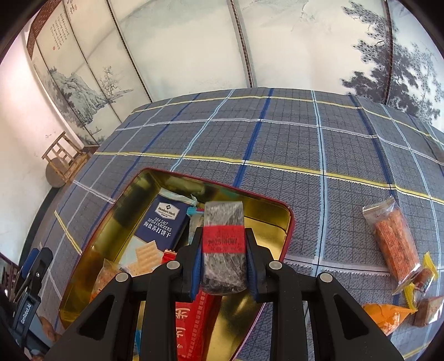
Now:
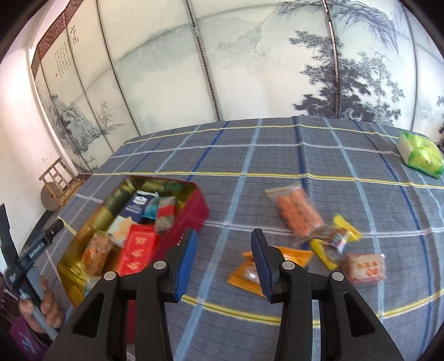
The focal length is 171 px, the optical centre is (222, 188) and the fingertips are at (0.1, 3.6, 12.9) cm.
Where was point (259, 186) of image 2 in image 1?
[348, 197]
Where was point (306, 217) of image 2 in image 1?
[406, 255]
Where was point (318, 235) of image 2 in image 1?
[412, 278]
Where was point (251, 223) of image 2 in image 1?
[348, 259]
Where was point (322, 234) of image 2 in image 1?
[415, 275]
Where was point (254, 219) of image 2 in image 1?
[350, 254]
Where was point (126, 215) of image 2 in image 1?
[147, 238]
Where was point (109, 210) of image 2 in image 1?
[117, 219]
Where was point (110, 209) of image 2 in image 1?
[119, 217]
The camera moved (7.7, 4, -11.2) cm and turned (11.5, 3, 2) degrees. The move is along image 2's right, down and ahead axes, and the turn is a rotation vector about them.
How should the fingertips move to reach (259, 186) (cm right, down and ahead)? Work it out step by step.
In image 1: (348, 197)
Lens distortion: too large to triangulate
Depth by eye ≈ 27.0 cm
Right of the camera = (x - centre x) × depth / focal length = (259 - 222) × 27.0 / 171 = 5.8 cm
Down from the camera = (y - centre y) × depth / focal length = (186 - 188) × 27.0 / 171 = -0.3 cm
From the fingertips = (right, down, depth) - fingertips = (5.8, -0.3, 27.0) - (0.1, 3.6, 12.9) = (5.7, -3.9, 14.1) cm
If I closed now, would that point be between the fingertips? no
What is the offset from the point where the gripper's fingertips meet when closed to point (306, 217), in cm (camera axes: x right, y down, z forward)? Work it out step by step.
In image 1: (406, 255)
Lens distortion: too large to triangulate
Depth by eye ≈ 18.3 cm
Right of the camera ≈ 9.9 cm
Down from the camera ≈ 3.5 cm
From the fingertips = (right, down, depth) - fingertips = (9.9, 3.5, 18.3) - (0.1, 3.6, 12.9) = (9.8, -0.1, 5.4) cm
If I closed now, would that point be between the fingertips? no
